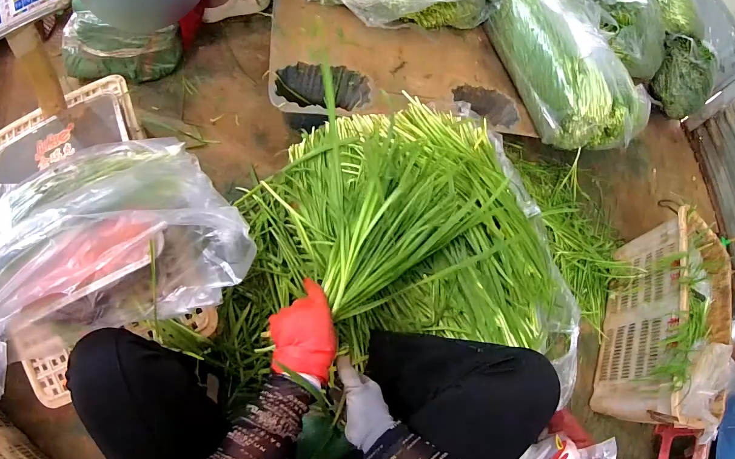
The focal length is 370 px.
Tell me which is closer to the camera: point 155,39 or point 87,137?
point 87,137

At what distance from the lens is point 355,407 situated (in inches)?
16.33

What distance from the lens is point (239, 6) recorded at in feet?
2.956

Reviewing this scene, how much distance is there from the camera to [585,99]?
80.3cm

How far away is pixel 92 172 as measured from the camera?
41.7 centimetres

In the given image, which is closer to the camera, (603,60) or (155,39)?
(155,39)

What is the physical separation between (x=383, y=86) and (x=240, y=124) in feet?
1.200

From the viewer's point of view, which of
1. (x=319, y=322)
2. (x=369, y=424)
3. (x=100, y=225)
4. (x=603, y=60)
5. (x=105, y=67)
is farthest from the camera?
(x=603, y=60)

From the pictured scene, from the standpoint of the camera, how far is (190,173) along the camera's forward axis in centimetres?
43.9

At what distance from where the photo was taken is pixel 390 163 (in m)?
0.665

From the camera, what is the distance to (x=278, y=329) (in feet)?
1.489

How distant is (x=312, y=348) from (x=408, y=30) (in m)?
0.885

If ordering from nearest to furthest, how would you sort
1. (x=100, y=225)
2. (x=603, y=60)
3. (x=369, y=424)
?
(x=100, y=225), (x=369, y=424), (x=603, y=60)

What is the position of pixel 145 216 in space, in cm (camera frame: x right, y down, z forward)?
(-21.8, -0.8, 32.1)

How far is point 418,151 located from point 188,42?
704 millimetres

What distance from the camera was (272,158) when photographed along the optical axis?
2.786 feet

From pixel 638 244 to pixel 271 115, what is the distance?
1179 mm

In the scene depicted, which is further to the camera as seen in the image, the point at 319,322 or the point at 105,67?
the point at 105,67

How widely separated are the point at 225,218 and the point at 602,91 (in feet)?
3.185

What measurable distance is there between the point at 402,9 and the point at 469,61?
26.2 centimetres

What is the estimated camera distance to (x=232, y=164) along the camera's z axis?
2.711 ft

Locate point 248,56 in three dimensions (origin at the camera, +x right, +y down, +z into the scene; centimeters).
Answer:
(-33.2, -47.4, 91.4)

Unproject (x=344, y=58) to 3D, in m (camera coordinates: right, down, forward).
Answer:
(-0.056, -0.421, 0.849)
